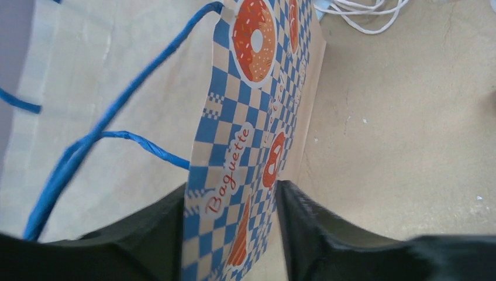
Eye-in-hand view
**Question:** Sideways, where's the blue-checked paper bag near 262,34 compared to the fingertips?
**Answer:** Right: 1.5 centimeters

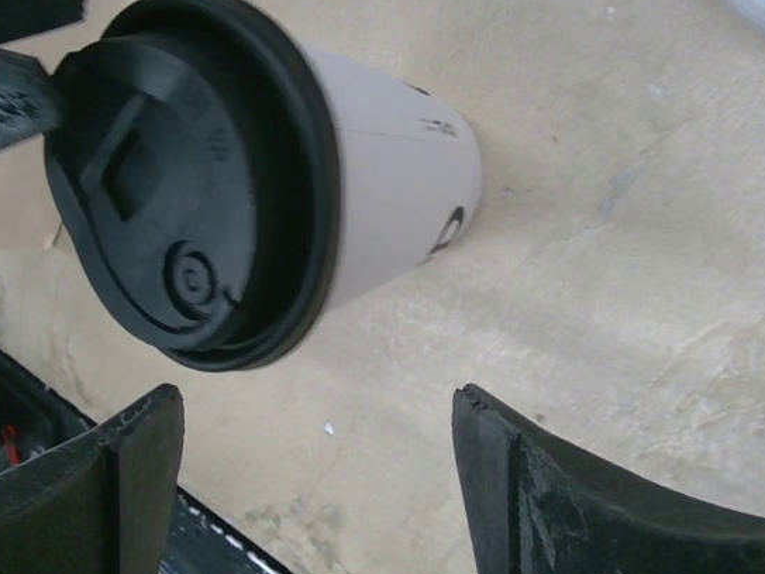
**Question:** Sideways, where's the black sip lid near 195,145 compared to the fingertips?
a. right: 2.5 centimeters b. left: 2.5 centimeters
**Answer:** b

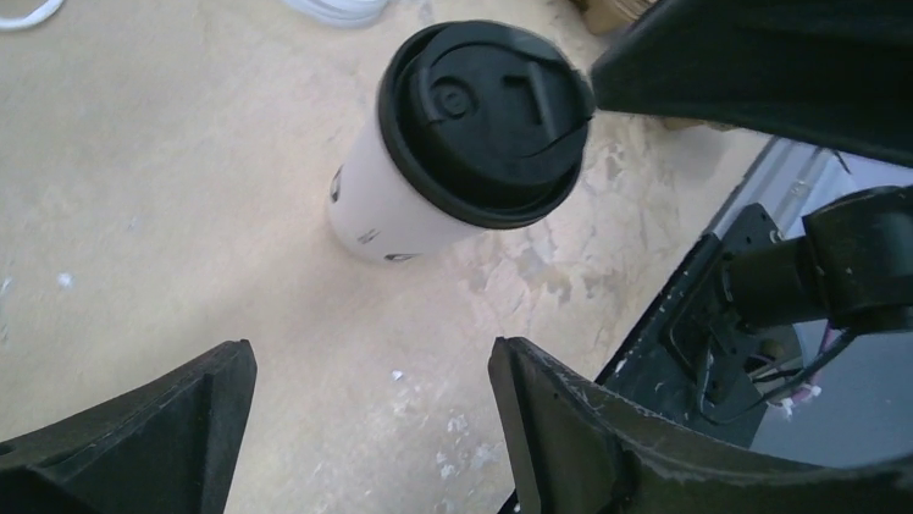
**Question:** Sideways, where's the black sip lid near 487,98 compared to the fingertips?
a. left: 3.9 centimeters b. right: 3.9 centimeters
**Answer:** b

